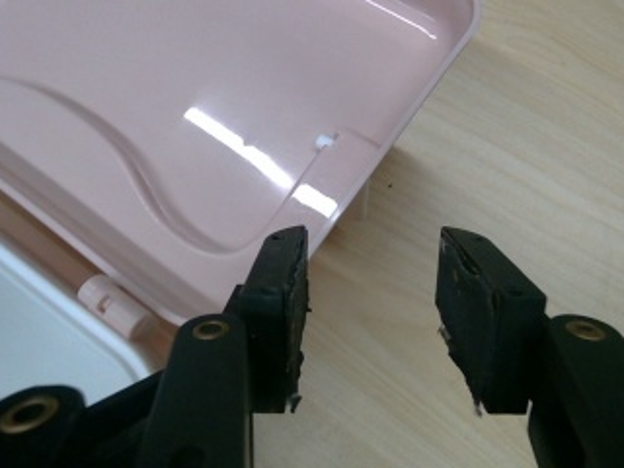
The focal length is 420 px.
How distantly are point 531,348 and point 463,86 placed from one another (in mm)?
211

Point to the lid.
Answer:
[166, 100]

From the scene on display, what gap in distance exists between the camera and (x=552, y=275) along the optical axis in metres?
0.22

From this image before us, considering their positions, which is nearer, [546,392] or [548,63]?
[546,392]

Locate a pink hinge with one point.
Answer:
(108,297)

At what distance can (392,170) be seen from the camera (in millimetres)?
244

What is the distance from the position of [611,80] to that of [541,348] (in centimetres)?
23.5

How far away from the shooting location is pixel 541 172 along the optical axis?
230 millimetres

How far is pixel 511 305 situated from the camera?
70mm

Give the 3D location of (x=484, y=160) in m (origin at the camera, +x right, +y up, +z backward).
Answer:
(0.099, 0.042, -0.236)

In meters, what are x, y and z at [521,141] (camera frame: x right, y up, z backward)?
(0.120, 0.053, -0.235)

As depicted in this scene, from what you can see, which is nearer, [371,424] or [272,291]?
[272,291]

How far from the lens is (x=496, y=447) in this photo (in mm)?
213

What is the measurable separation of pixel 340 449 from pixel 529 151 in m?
0.20

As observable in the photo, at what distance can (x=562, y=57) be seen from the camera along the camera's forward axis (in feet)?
0.78

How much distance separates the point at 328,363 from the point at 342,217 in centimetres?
8.2

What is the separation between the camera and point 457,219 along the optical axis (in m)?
0.23

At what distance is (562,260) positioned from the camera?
221mm
